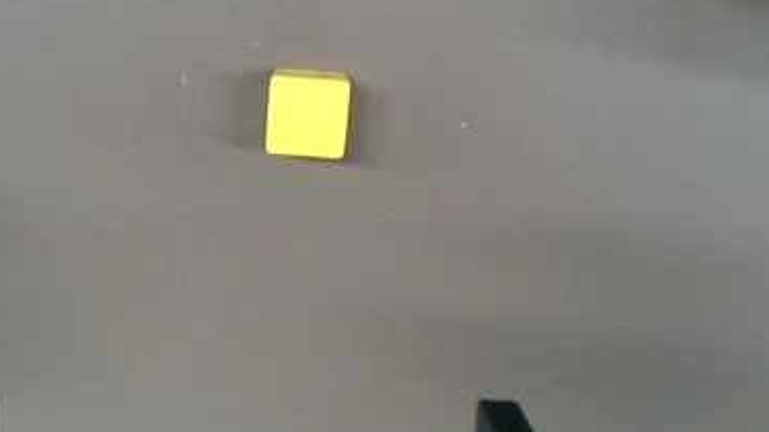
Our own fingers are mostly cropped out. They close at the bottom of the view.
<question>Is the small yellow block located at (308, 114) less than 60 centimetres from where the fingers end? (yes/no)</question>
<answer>yes</answer>
